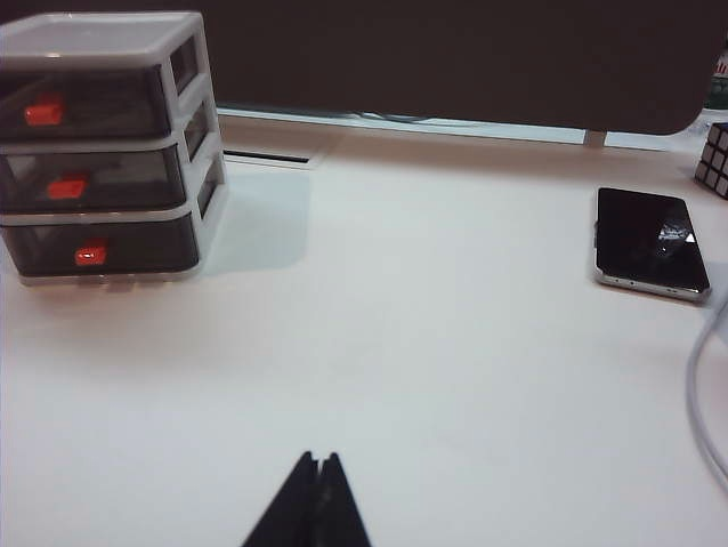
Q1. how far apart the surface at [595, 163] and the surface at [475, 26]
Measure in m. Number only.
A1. 0.197

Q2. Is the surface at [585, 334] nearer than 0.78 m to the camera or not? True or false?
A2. True

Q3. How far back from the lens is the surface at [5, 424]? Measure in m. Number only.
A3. 0.277

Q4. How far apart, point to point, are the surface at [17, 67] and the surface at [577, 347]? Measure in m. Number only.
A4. 0.372

